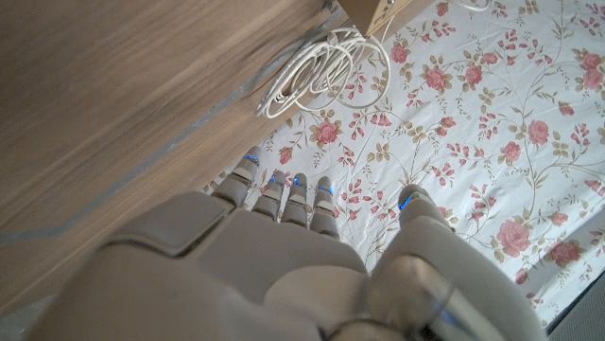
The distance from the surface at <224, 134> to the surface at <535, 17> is 35.8in.
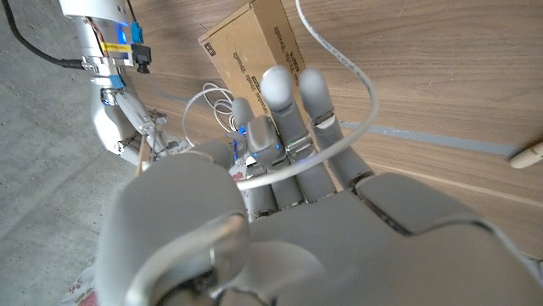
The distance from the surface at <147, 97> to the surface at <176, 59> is 15.2in.
